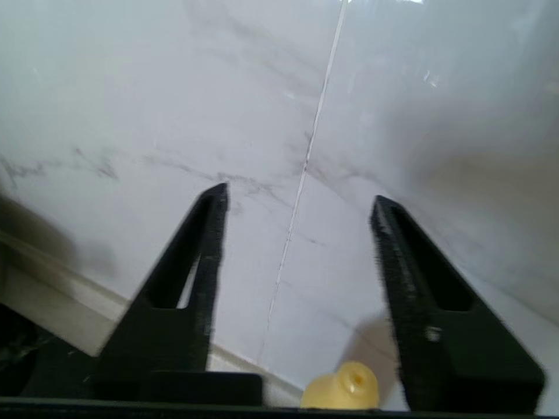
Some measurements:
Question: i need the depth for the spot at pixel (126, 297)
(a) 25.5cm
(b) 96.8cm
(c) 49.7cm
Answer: c

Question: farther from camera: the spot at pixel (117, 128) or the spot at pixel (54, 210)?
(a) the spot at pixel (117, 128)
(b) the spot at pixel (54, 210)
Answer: b

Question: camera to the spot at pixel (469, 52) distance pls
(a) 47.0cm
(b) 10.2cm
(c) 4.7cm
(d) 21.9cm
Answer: d

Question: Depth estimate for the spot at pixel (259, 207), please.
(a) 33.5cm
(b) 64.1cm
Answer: a

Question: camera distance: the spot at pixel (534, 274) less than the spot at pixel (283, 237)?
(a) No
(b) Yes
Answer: b

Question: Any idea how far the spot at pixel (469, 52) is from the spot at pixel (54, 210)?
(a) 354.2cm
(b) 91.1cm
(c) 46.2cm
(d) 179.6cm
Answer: c

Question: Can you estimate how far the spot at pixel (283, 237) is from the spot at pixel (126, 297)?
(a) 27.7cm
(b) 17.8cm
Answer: a

